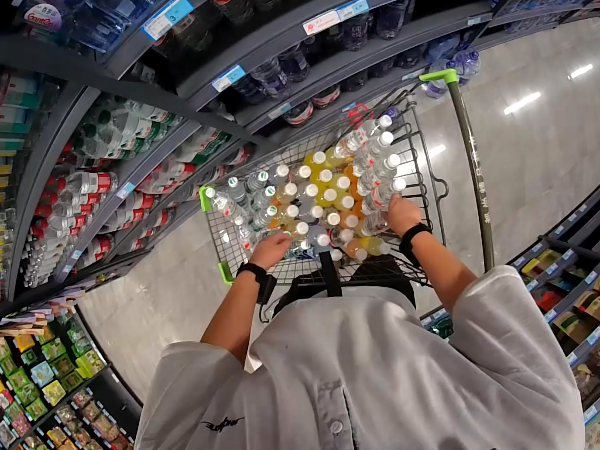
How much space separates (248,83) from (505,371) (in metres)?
0.906

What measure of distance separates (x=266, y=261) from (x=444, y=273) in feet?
1.195

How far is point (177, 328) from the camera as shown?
1970 mm

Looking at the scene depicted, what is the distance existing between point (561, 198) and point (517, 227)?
0.547 m

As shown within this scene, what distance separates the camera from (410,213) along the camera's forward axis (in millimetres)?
581

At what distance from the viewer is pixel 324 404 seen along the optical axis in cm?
20.1

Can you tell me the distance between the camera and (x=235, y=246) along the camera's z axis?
1032 mm

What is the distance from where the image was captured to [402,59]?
44.53 inches

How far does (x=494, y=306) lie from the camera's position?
0.917ft

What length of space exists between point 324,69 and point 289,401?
0.976m

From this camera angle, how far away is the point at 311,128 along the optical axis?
1369mm

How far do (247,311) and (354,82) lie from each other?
1231mm

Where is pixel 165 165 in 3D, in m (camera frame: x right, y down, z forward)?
(-0.544, -0.231, 0.962)

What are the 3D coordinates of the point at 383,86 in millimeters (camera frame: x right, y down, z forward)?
(430, -755, 1268)

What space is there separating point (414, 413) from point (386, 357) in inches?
3.40

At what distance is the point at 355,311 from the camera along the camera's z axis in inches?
15.65

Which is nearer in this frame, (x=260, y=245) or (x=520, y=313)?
(x=520, y=313)

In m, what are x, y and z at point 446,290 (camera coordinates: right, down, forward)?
(0.247, 0.115, 0.400)

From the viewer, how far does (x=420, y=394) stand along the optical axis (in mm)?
192
